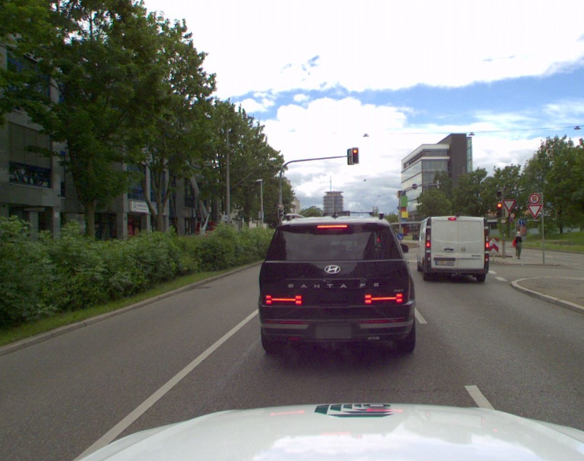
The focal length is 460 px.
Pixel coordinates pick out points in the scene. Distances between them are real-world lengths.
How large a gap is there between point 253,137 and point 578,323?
41.0 meters

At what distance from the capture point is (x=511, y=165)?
2228 inches

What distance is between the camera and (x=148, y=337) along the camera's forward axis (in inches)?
293

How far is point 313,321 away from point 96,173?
19.5 m

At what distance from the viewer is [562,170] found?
1637 inches

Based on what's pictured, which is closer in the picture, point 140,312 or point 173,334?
point 173,334

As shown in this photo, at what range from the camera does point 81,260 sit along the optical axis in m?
10.8

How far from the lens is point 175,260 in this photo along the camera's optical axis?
15.5 metres

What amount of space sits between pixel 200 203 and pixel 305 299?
40177 millimetres

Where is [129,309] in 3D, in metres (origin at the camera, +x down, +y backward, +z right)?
(1.70, -10.69, -3.47)

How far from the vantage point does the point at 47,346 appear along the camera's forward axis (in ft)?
24.4

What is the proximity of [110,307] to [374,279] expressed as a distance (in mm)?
7334

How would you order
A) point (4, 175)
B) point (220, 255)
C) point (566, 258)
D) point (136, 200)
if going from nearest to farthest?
point (220, 255) < point (4, 175) < point (566, 258) < point (136, 200)

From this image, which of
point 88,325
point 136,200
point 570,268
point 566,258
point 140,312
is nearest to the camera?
point 88,325

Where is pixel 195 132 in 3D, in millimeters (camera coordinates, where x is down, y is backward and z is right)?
(-5565, -27482, -5347)

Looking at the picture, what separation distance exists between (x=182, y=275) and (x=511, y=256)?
20.1m

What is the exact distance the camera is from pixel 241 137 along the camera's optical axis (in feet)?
153

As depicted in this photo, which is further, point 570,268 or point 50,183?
point 50,183

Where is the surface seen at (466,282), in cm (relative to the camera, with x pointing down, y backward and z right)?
(148, -1295, 510)

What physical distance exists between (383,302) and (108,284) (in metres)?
8.00

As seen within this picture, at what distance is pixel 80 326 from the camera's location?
29.1ft

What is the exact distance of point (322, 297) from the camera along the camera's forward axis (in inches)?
196

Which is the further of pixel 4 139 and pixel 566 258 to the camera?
pixel 566 258
